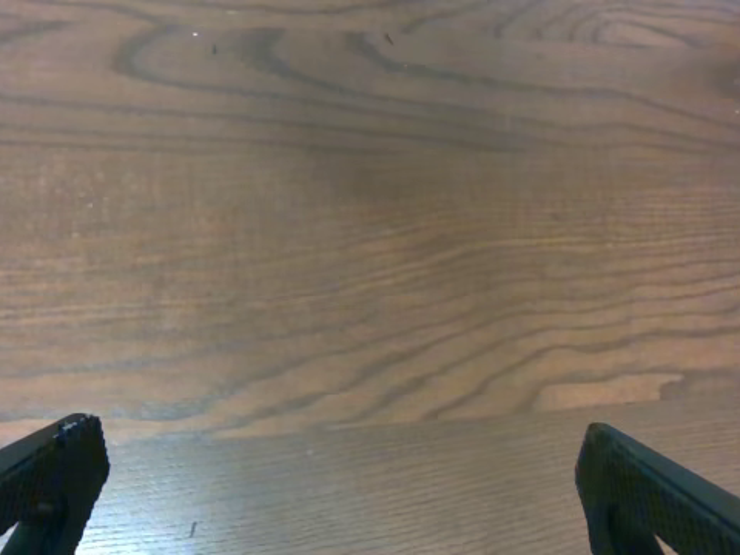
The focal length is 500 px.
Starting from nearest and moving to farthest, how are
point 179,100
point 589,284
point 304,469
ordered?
point 304,469 < point 179,100 < point 589,284

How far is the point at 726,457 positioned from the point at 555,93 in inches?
11.94

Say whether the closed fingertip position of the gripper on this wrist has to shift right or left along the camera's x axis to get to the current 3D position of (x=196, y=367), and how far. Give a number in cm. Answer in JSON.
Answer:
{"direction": "left", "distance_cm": 10.5}

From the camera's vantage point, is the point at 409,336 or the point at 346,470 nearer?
the point at 346,470

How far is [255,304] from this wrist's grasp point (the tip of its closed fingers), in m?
0.245

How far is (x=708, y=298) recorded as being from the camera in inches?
15.98

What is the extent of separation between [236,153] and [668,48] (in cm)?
37.5

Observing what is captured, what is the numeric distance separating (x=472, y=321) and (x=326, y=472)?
0.471 feet

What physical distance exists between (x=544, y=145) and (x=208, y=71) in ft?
0.849

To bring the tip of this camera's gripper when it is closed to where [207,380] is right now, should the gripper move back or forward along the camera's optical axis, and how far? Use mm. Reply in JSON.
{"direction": "forward", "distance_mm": 220}

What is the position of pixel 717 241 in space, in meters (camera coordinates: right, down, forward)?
(0.277, -0.029, 0.417)

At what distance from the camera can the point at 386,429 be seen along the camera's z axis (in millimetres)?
335

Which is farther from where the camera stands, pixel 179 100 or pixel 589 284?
pixel 589 284

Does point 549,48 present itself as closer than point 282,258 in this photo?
No

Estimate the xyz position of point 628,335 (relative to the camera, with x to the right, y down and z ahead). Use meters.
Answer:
(0.192, 0.043, 0.386)

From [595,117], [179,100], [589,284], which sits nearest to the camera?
[179,100]

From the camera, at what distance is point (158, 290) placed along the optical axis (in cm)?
31.7

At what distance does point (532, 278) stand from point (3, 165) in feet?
1.219

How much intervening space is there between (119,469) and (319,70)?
30.3 centimetres

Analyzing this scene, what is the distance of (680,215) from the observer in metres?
0.413

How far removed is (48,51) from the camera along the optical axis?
32.5 centimetres

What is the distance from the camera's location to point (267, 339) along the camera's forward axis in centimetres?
32.7

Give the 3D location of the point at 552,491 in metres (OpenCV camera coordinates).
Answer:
(0.125, 0.147, 0.353)

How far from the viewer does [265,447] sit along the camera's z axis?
31.6cm

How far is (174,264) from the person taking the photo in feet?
1.056

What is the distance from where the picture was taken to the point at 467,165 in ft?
1.246

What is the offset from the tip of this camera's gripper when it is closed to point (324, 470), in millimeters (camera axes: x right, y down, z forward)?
(-23, 91, 227)
